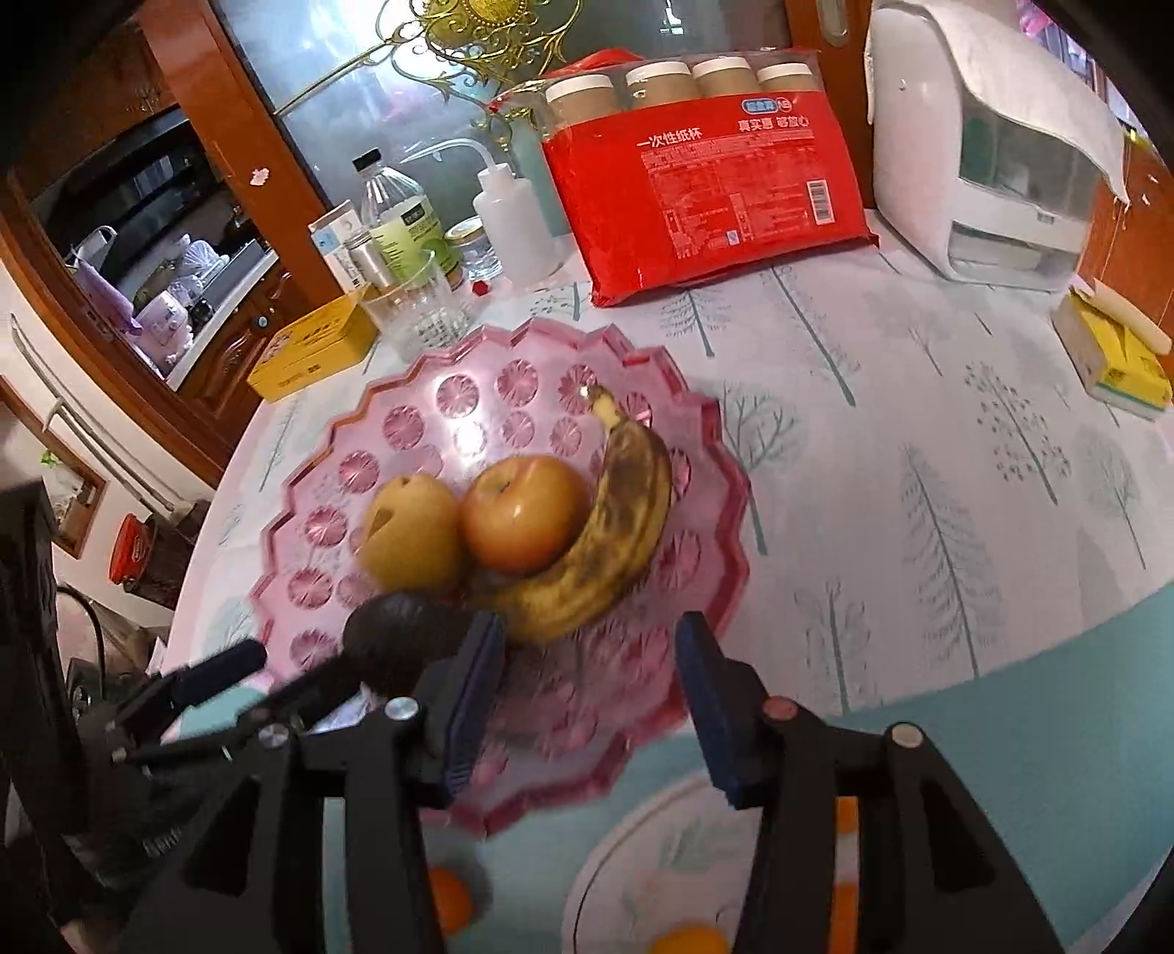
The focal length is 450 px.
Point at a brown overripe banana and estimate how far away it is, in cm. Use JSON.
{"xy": [609, 558], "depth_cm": 18.6}
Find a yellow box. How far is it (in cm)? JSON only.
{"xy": [332, 339], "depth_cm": 40.4}
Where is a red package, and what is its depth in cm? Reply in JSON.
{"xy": [674, 194], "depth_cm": 27.9}
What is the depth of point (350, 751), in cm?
6.5
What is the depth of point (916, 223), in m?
0.28
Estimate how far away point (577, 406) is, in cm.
25.8
